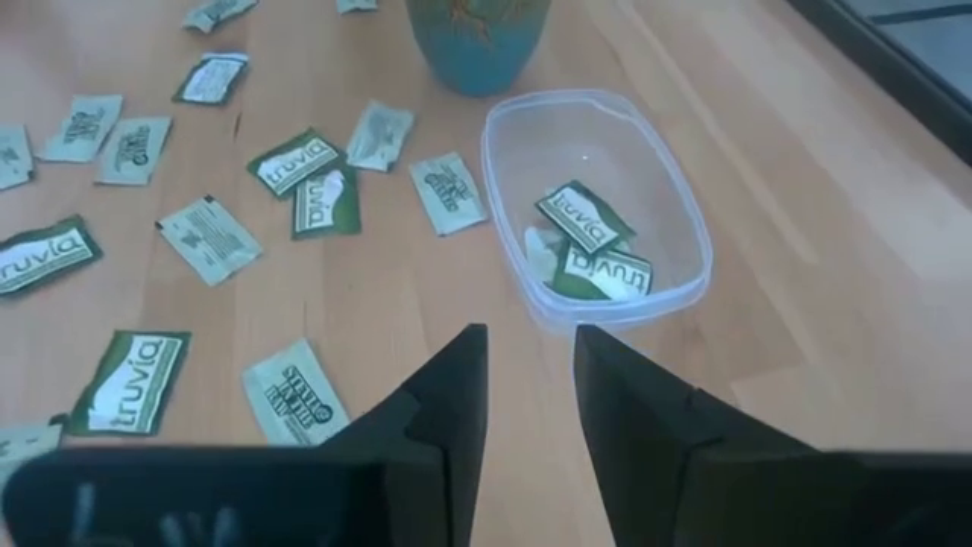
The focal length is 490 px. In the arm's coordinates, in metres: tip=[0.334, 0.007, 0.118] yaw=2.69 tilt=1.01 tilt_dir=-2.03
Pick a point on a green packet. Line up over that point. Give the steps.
Green packet: pixel (119, 407)
Going straight down, the gripper lands at: (509, 494)
Offset right in the image ≈ -0.178 m
Offset up in the image ≈ 0.035 m
Image right, in the arm's axes = (cos(yaw), sin(yaw)) = (cos(2.69), sin(2.69)) = (-0.900, 0.436)
Image up, in the arm's axes = (-sin(yaw), cos(yaw)) = (-0.436, -0.900)
Move = offset right × image right + offset up × image up = -0.178 × (-0.900, 0.436) + 0.035 × (-0.436, -0.900) = (0.145, -0.109) m
Goal = tip + move = (0.334, 0.007) + (0.145, -0.109) = (0.479, -0.102) m
Length of the move = √(0.145² + (-0.109)²) = 0.181 m
Lined up before the move (within 0.02 m)? 0.181 ≥ 0.02, so no
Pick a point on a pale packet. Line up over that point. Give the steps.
Pale packet: pixel (444, 181)
Going straight down, the gripper lands at: (509, 494)
Offset right in the image ≈ -0.036 m
Offset up in the image ≈ 0.180 m
Image right, in the arm's axes = (cos(yaw), sin(yaw)) = (cos(2.69), sin(2.69)) = (-0.900, 0.436)
Image up, in the arm's axes = (-sin(yaw), cos(yaw)) = (-0.436, -0.900)
Move = offset right × image right + offset up × image up = -0.036 × (-0.900, 0.436) + 0.180 × (-0.436, -0.900) = (-0.046, -0.178) m
Goal = tip + move = (0.334, 0.007) + (-0.046, -0.178) = (0.288, -0.171) m
Length of the move = √((-0.046)² + (-0.178)²) = 0.184 m
Lined up before the move (within 0.02 m)? 0.184 ≥ 0.02, so no
